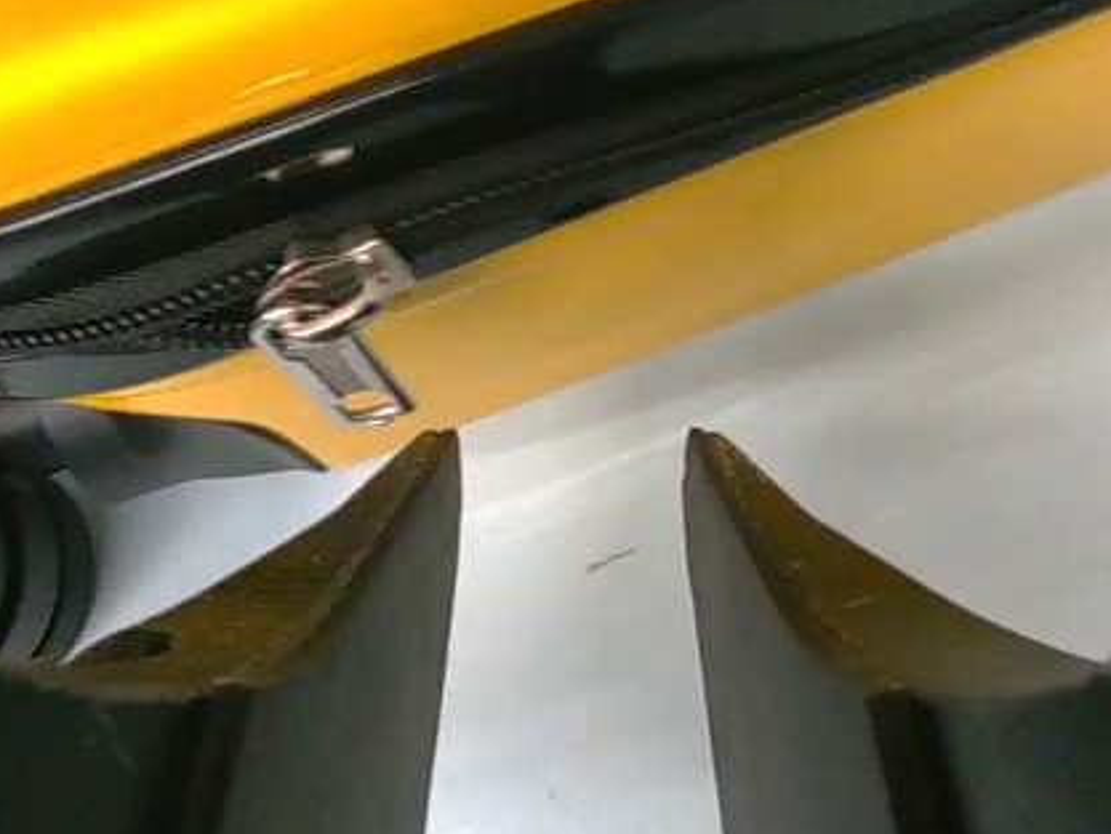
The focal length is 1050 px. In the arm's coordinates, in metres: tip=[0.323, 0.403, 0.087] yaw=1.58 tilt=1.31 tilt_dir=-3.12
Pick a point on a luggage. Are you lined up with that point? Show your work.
Luggage: pixel (337, 75)
Where the gripper would land if lowered vertically: (589, 559)
Offset right in the image ≈ -0.017 m
Offset up in the image ≈ 0.014 m
Image right, in the arm's axes = (cos(yaw), sin(yaw)) = (cos(1.58), sin(1.58)) = (-0.009, 1.000)
Image up, in the arm's axes = (-sin(yaw), cos(yaw)) = (-1.000, -0.009)
Move = offset right × image right + offset up × image up = -0.017 × (-0.009, 1.000) + 0.014 × (-1.000, -0.009) = (-0.014, -0.017) m
Target = tip + move = (0.323, 0.403) + (-0.014, -0.017) = (0.309, 0.386) m
Distance to move = √((-0.014)² + (-0.017)²) = 0.022 m
Lined up (within 0.02 m)? 0.022 ≥ 0.02, so no
